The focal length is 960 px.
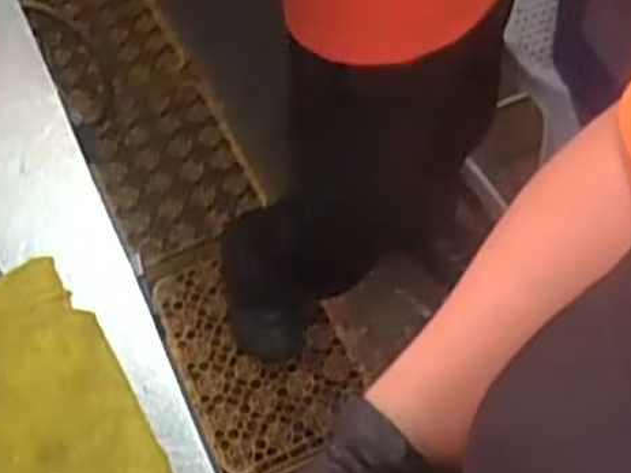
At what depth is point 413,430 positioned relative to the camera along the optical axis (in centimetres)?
38.7

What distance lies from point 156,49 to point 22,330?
5.134 feet

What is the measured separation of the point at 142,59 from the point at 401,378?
1.720m

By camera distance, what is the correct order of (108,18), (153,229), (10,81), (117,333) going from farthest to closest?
(108,18)
(153,229)
(10,81)
(117,333)

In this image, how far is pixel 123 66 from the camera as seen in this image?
198.2cm

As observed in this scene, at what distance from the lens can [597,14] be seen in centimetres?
125.8

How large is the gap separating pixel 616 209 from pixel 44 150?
397 millimetres

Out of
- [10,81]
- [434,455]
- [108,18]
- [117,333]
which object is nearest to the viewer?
[434,455]

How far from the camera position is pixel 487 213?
1.779m

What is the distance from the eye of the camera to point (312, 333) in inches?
63.40

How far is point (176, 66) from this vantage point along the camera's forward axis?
199.1cm

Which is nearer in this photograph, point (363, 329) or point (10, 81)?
point (10, 81)

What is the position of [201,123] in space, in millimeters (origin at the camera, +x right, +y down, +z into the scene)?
(-229, -227, 1889)

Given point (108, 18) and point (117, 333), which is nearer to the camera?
point (117, 333)

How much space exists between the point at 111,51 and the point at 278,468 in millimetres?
979

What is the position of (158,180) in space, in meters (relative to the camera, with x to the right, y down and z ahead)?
(-0.301, -0.109, 1.825)

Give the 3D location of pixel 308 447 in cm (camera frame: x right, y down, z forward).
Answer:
(-1.2, 31.6, 148.4)

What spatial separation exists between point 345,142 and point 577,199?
836mm

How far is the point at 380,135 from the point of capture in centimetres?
125.3

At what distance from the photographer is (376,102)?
1187mm

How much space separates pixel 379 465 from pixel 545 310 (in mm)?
91

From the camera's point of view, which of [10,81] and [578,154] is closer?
[578,154]

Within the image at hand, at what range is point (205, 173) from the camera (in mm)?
1795
